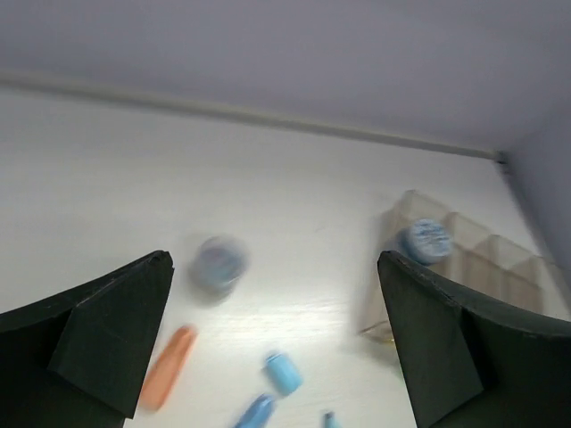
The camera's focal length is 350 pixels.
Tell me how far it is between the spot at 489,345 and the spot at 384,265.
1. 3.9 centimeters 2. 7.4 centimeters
2

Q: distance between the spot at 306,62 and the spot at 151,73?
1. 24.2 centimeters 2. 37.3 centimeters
1

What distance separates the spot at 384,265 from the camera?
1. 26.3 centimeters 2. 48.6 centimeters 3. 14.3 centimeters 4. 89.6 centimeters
3

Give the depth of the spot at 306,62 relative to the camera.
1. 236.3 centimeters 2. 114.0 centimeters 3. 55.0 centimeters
3

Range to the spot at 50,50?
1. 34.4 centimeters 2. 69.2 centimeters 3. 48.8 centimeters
3

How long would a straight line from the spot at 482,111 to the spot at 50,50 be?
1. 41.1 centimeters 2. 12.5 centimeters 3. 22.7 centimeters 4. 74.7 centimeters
4

